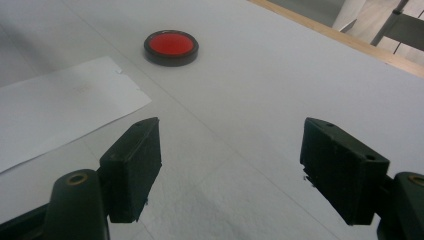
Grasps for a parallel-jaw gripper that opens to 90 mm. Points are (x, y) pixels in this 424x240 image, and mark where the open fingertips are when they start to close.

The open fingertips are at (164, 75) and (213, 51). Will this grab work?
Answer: No

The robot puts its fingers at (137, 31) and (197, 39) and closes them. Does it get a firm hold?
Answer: No

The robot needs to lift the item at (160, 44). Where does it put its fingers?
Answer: [[136, 49], [206, 50]]

